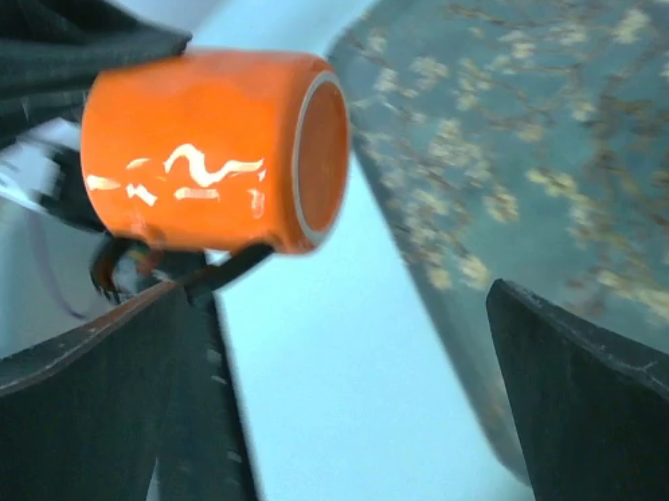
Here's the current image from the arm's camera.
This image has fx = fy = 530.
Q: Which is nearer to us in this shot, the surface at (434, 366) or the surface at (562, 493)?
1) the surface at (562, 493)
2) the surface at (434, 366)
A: 1)
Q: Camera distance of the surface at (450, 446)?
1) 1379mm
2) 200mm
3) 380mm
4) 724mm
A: 3)
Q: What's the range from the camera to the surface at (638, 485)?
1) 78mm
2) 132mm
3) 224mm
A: 1)
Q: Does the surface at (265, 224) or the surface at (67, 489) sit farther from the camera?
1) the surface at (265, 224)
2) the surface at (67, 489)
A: 1)
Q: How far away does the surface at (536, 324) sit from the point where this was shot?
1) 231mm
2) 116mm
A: 2)
